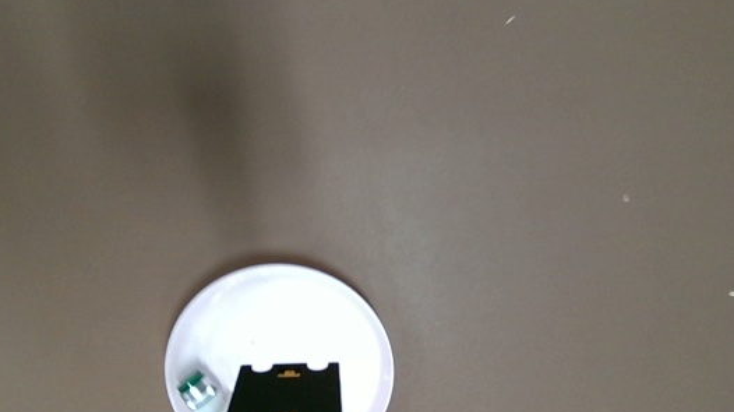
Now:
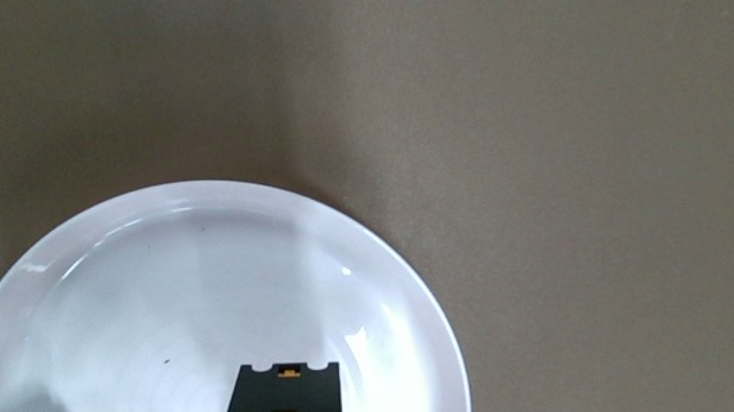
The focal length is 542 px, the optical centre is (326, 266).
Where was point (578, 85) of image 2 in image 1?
[438, 204]
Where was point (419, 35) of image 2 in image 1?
[360, 188]
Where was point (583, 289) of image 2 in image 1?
[450, 298]
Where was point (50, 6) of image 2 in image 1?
[194, 189]
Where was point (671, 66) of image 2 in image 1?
[483, 191]
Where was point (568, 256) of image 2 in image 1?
[441, 283]
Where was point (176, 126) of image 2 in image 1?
[251, 236]
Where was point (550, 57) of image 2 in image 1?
[423, 193]
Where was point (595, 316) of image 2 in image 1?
[457, 311]
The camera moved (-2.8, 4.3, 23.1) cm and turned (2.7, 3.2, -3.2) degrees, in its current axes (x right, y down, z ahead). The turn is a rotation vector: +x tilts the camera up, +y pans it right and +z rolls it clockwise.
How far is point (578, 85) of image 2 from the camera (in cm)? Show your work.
Same point in image 1: (438, 204)
Lens distortion: small
Without the rotation = (438, 204) rotated by (-2.7, -3.2, 3.2) degrees = (409, 236)
Disparity in x = 409 − 578 = -169 px
Pixels from centre = 409 − 326 = 83 px
Depth = (focal length × move right − pixels from centre × move ahead) ÷ disparity = (542 × (-2.8) − 83 × 23.1) ÷ (-169) = (-1517.6 − 1917.3) ÷ (-169) = -3434.9 ÷ (-169) = 20.3 cm
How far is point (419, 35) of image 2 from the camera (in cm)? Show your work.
Same point in image 1: (360, 188)
Lens distortion: small
Without the rotation = (360, 188) rotated by (-2.7, -3.2, 3.2) degrees = (333, 215)
Disparity in y = 215 − 35 = 180 px
Pixels from centre = 215 − 266 = -51 px
Depth = (focal length × move down − pixels from centre × move ahead) ÷ disparity = (542 × 4.3 − (-51) × 23.1) ÷ 180 = (2330.6 − (-1178.1)) ÷ 180 = 3508.7 ÷ 180 = 19.5 cm
